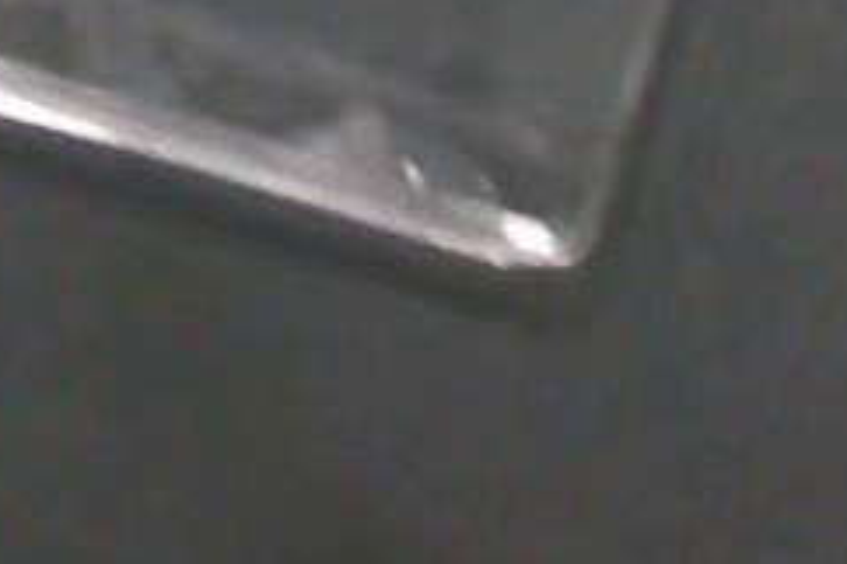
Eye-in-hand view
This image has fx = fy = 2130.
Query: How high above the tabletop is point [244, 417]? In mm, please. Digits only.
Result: 0
